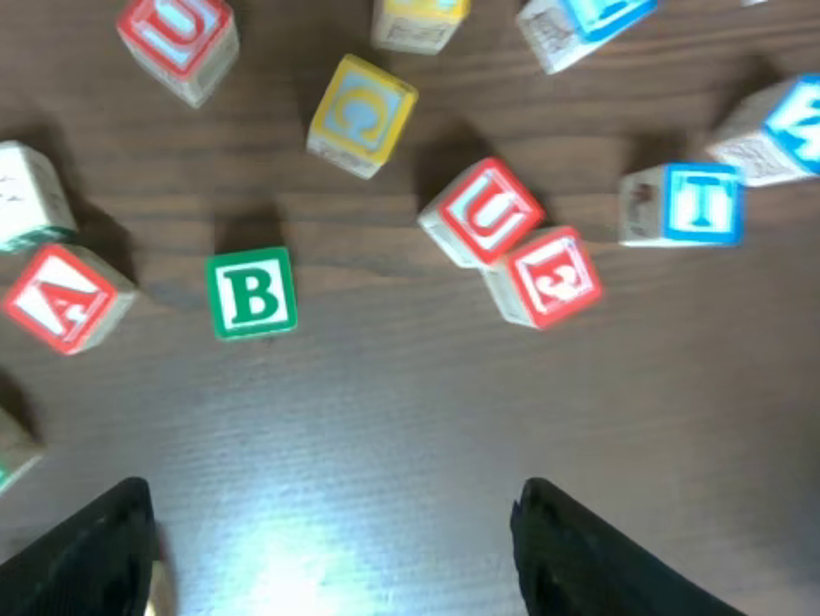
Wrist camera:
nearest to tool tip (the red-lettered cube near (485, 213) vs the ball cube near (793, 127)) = The red-lettered cube.
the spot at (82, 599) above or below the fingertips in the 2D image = Below.
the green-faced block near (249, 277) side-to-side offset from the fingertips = Left: 3 centimeters.
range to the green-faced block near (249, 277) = 20 centimeters.
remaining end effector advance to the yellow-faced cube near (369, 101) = 14 centimeters.
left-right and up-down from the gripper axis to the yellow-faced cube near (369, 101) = Right: 1 centimeter and up: 5 centimeters.
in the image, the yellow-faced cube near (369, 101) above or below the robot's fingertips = Above.
